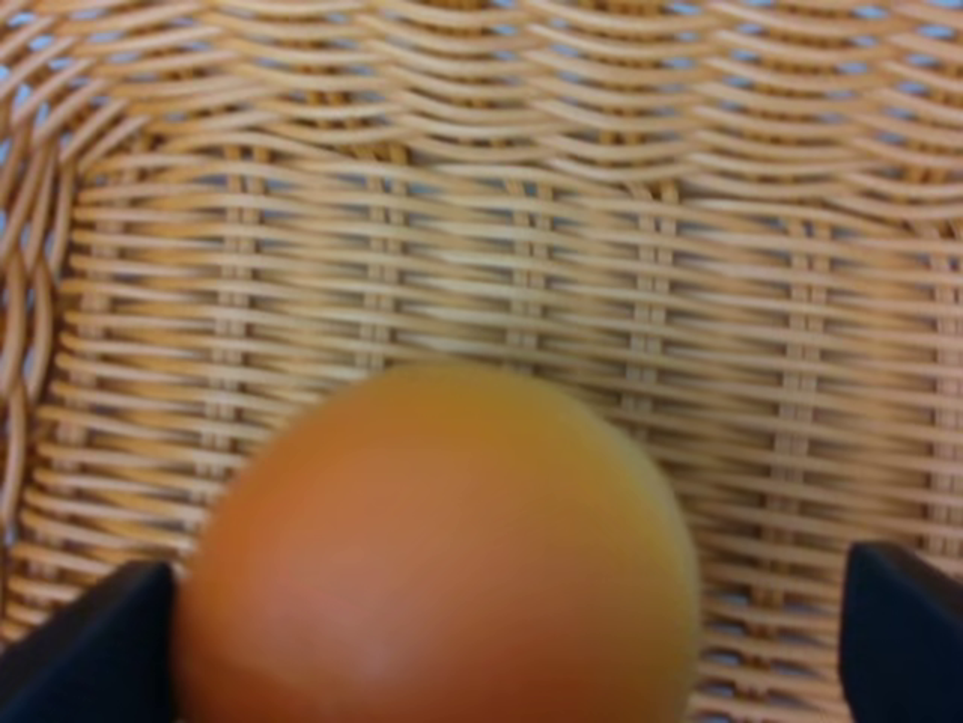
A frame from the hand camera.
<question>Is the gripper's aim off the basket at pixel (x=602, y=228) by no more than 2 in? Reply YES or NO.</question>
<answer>YES</answer>
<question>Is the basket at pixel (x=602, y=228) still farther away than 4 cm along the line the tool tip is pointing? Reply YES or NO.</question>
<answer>YES</answer>
